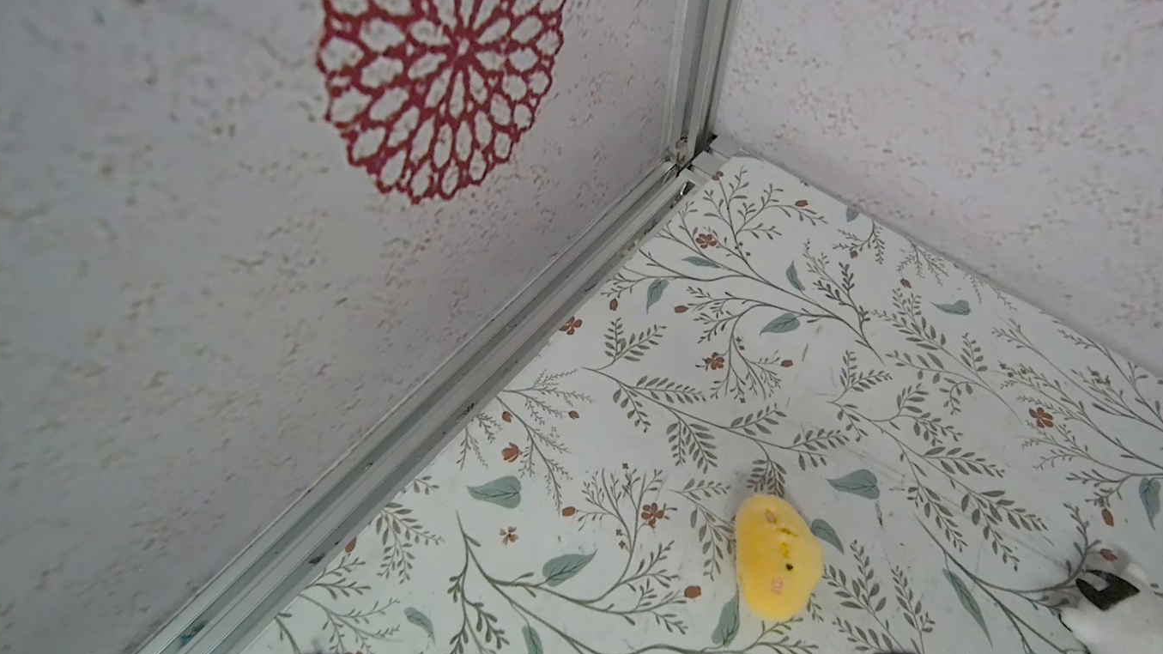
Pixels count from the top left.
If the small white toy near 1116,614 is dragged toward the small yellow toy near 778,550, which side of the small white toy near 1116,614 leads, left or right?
left

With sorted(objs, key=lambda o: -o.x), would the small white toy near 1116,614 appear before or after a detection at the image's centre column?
before

